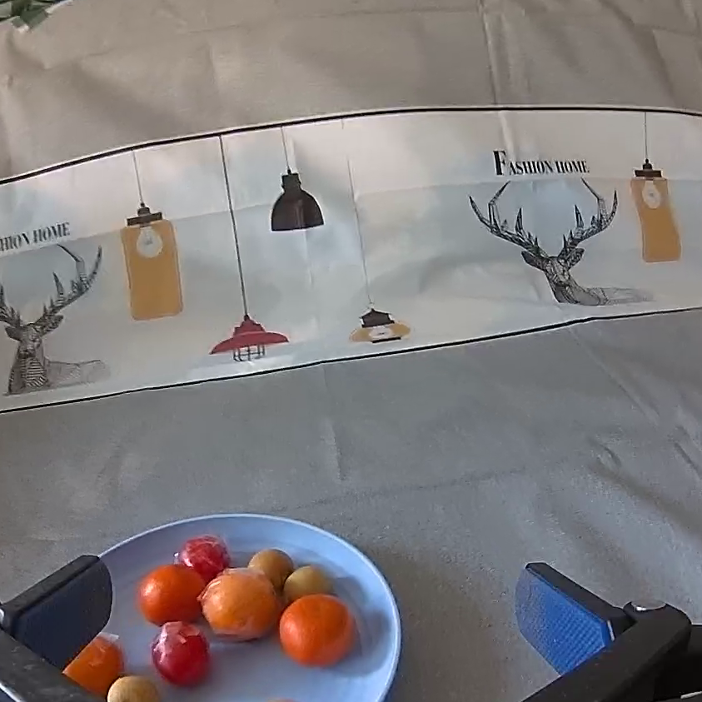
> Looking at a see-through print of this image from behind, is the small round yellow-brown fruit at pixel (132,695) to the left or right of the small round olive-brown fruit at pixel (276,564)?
right
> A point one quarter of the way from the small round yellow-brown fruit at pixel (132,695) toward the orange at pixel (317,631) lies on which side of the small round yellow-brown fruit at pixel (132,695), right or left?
right
